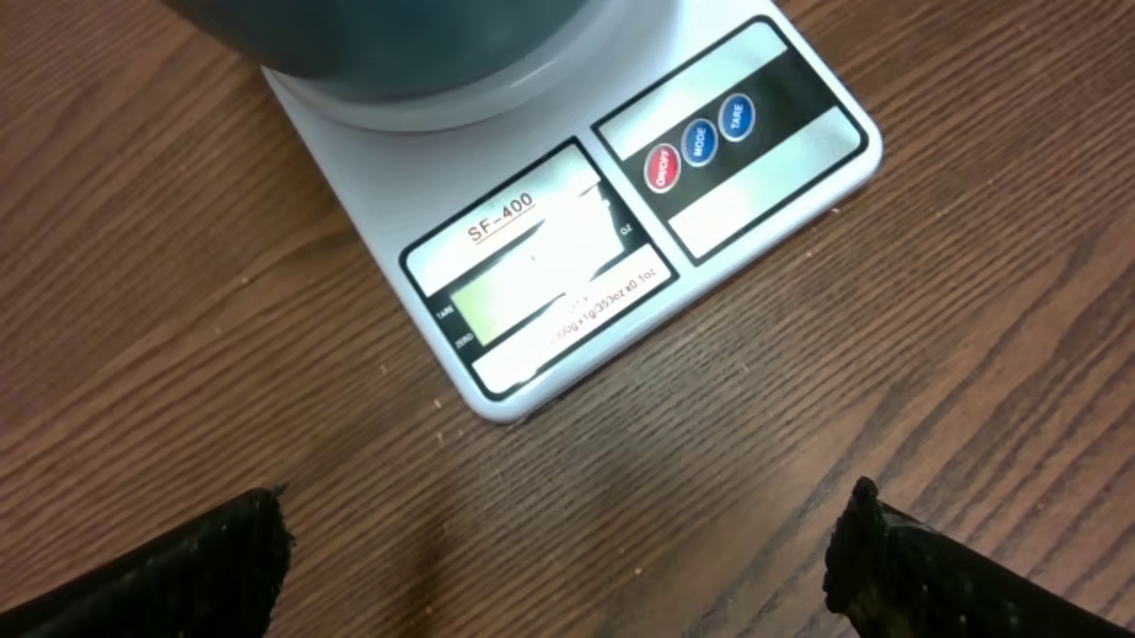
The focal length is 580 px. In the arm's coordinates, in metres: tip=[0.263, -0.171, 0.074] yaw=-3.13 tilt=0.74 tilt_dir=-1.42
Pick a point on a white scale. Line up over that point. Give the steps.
White scale: at (573, 188)
Going straight down, the gripper lands at: (600, 507)
Offset right in the image ≈ -0.006 m
Offset up in the image ≈ 0.095 m
Image right, in the arm's axes = (cos(yaw), sin(yaw)) = (cos(-3.13), sin(-3.13)) = (-1.000, -0.012)
Image up, in the arm's axes = (-sin(yaw), cos(yaw)) = (0.012, -1.000)
Move = offset right * image right + offset up * image up = -0.006 * (-1.000, -0.012) + 0.095 * (0.012, -1.000) = (0.007, -0.095) m
New position = tip + move = (0.263, -0.171) + (0.007, -0.095) = (0.270, -0.266) m
Length of the move = sqrt(0.007^2 + (-0.095)^2) = 0.095 m
Lined up to begin with (within 0.02 m)? 0.095 >= 0.02, so no
